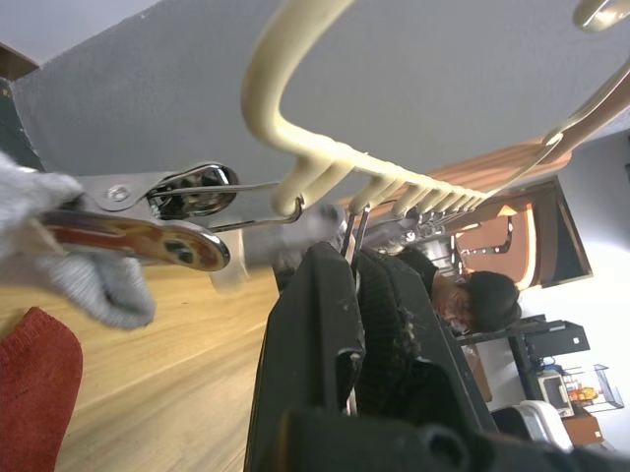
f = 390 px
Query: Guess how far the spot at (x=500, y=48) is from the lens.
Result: 20in
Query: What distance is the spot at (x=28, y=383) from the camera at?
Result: 9in
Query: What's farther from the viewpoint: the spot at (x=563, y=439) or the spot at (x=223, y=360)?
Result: the spot at (x=223, y=360)
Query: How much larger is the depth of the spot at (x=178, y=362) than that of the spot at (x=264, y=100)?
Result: 11in
